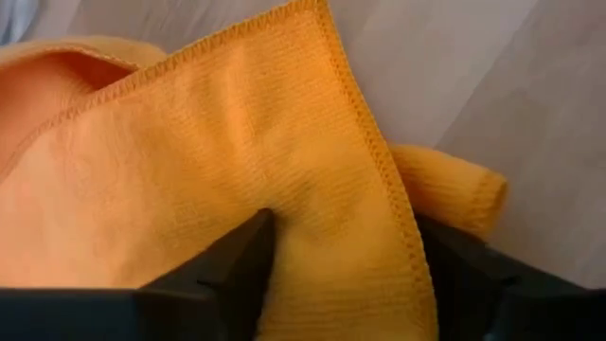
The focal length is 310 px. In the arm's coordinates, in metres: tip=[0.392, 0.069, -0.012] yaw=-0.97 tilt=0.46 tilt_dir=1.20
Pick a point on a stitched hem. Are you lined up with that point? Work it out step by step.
Stitched hem: at (383, 169)
Going straight down, the gripper lands at: (334, 226)
Gap right in the picture: about 0.018 m
Gap up in the picture: about 0.021 m
Picture right, in the arm's axes = (cos(yaw), sin(yaw)) = (cos(-0.97), sin(-0.97)) = (0.565, -0.825)
Picture up, in the arm's axes = (-sin(yaw), cos(yaw)) = (0.825, 0.565)
Move = gap right * picture right + gap up * picture up = 0.018 * (0.565, -0.825) + 0.021 * (0.825, 0.565) = (0.027, -0.003) m
Target = tip + move = (0.392, 0.069) + (0.027, -0.003) = (0.419, 0.066) m
Length of the move = sqrt(0.027^2 + (-0.003)^2) = 0.027 m
Lined up (within 0.02 m)? 0.027 >= 0.02, so no
